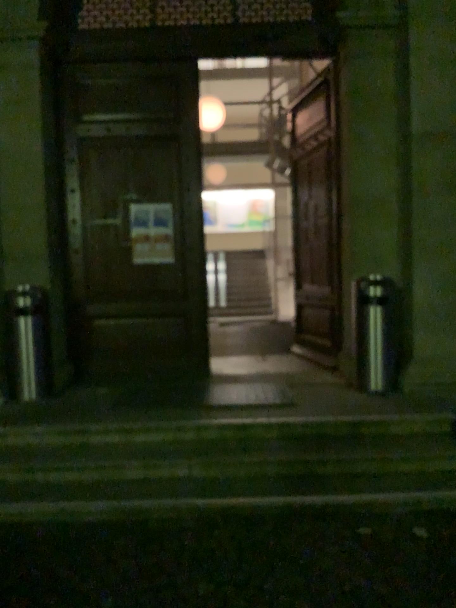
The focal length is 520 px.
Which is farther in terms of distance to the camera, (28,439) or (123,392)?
(123,392)

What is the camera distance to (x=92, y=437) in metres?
3.80

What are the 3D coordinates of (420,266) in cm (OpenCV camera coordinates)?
(175, -28, 468)

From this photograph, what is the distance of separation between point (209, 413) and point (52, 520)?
140cm

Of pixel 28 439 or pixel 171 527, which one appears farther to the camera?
pixel 28 439

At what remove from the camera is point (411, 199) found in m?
4.72

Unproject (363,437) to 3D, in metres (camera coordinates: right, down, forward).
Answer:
(1.00, 1.02, 3.77)

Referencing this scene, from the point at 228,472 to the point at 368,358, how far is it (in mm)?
1744

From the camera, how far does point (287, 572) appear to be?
264 cm

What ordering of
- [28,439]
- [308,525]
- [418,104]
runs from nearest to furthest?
1. [308,525]
2. [28,439]
3. [418,104]

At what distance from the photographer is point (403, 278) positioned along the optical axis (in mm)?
4844

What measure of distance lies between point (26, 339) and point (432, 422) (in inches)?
135

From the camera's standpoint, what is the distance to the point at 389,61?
15.9 feet

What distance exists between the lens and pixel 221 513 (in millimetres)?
3201

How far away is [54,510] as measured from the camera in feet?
10.6

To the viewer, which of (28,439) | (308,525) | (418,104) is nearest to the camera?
(308,525)

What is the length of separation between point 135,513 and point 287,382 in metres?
2.09

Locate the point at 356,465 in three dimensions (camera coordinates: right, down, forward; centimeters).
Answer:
(89, 115, 354)

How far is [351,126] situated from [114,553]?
13.6 feet

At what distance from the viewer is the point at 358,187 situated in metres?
5.00

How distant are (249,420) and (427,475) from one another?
1300 millimetres

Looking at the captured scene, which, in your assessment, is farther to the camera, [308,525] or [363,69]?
[363,69]

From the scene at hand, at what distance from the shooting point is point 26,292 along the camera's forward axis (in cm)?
466
